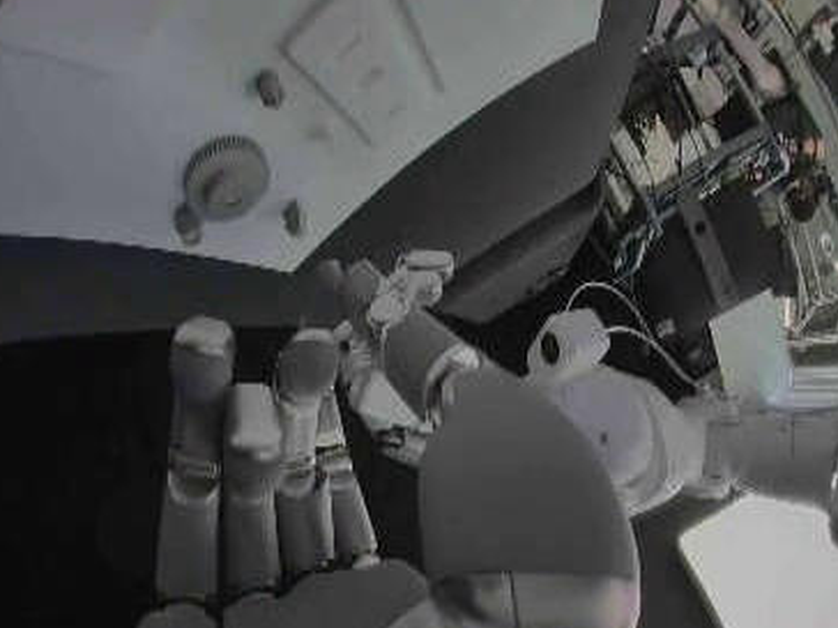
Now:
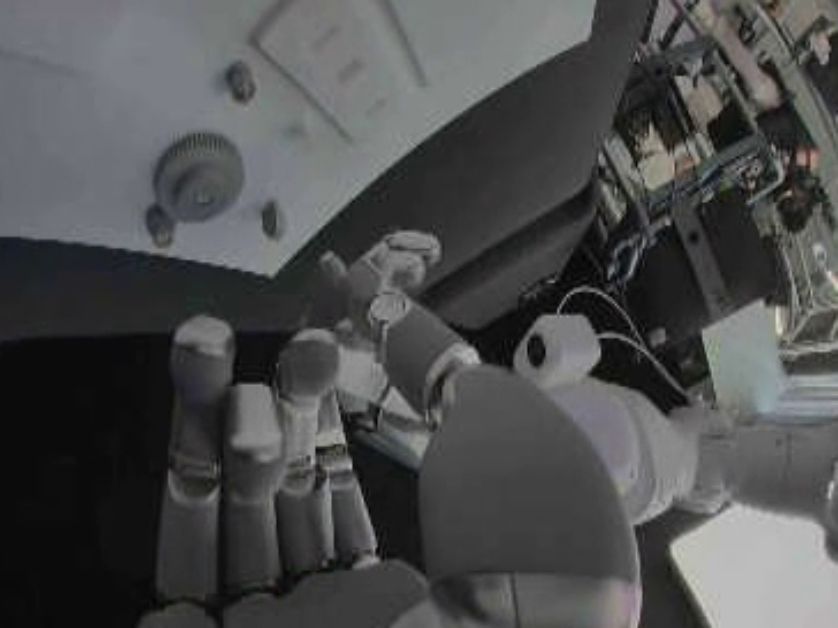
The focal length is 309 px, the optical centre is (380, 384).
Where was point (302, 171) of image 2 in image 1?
[323, 172]
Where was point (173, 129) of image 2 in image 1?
[203, 133]
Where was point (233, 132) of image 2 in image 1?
[260, 135]
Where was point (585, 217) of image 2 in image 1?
[592, 210]
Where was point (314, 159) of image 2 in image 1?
[335, 161]
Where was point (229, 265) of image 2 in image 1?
[250, 263]
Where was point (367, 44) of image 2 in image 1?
[388, 53]
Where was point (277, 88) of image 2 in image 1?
[303, 93]
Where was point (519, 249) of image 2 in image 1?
[527, 243]
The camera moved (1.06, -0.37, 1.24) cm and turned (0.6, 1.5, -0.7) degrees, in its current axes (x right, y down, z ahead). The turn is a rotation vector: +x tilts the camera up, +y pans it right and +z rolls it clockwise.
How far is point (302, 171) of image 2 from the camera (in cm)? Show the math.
In image 1: (323, 172)
Lens distortion: too large to triangulate
Depth ≈ 22.1 cm
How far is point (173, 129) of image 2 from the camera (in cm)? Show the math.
In image 1: (203, 133)
Lens distortion: too large to triangulate
Depth ≈ 13.1 cm
